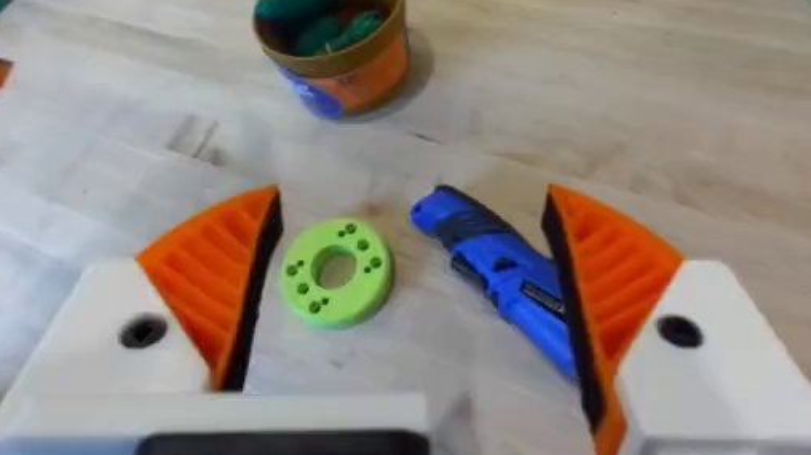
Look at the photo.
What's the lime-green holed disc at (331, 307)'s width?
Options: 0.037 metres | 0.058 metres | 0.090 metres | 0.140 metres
0.090 metres
